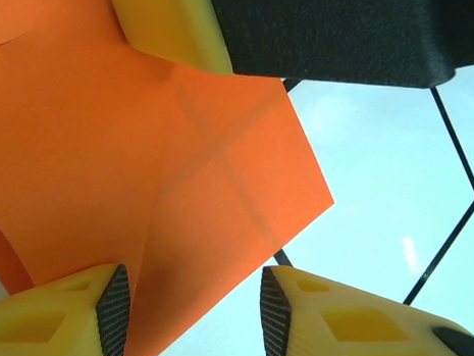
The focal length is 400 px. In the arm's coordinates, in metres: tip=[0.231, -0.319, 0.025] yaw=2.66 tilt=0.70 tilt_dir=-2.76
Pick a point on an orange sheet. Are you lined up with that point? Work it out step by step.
Orange sheet: pixel (83, 152)
Going straight down, the gripper lands at: (163, 266)
Offset right in the image ≈ -0.022 m
Offset up in the image ≈ 0.030 m
Image right, in the arm's axes = (cos(yaw), sin(yaw)) = (cos(2.66), sin(2.66)) = (-0.886, 0.463)
Image up, in the arm's axes = (-sin(yaw), cos(yaw)) = (-0.463, -0.886)
Move = offset right × image right + offset up × image up = -0.022 × (-0.886, 0.463) + 0.030 × (-0.463, -0.886) = (0.006, -0.037) m
Target = tip + move = (0.231, -0.319) + (0.006, -0.037) = (0.237, -0.356) m
Length of the move = √(0.006² + (-0.037)²) = 0.037 m
Lined up (within 0.02 m)? 0.037 ≥ 0.02, so no
